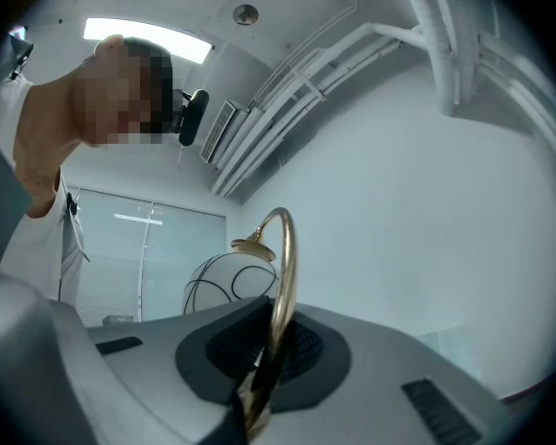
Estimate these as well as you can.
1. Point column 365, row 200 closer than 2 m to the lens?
Yes
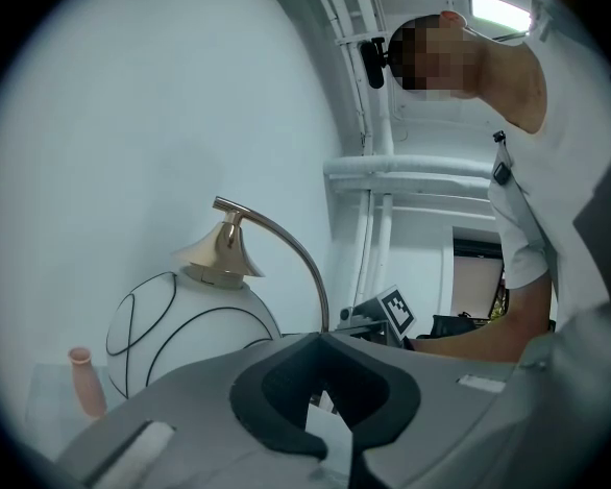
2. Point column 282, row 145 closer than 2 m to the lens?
Yes
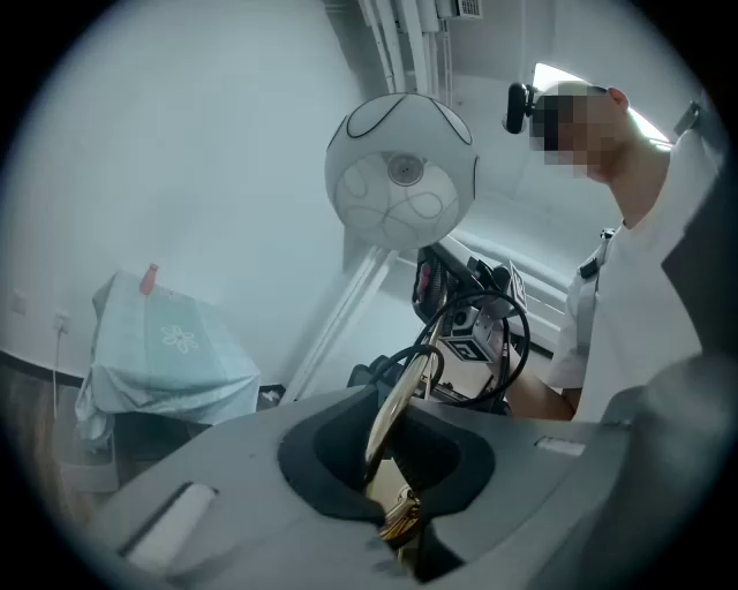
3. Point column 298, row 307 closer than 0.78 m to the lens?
No
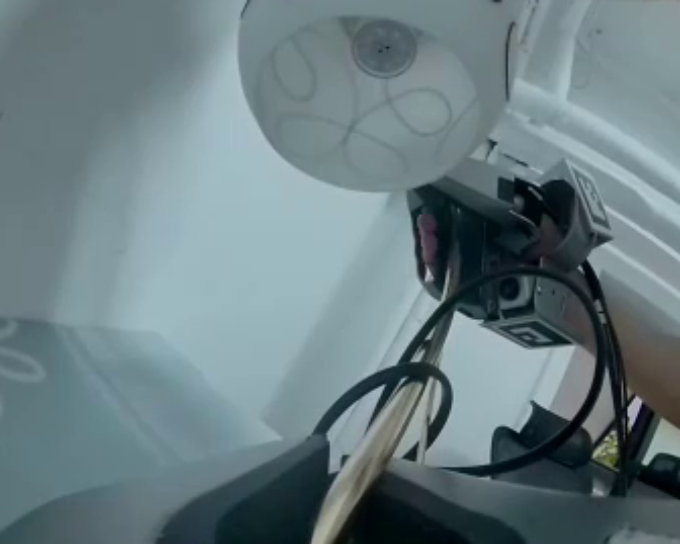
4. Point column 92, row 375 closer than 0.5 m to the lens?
Yes
